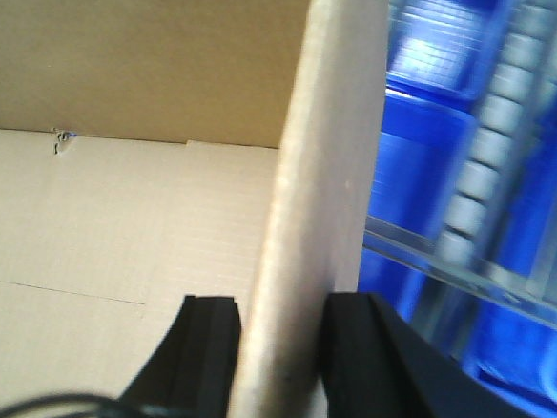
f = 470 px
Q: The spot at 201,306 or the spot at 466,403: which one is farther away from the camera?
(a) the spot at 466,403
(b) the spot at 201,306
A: b
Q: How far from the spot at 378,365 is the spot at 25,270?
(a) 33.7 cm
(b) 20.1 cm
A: a
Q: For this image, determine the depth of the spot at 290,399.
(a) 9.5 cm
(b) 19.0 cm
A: a
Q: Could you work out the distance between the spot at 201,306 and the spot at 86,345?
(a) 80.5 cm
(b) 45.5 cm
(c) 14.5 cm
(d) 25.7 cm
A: d
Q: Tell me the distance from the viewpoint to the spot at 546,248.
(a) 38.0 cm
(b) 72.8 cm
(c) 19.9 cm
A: a
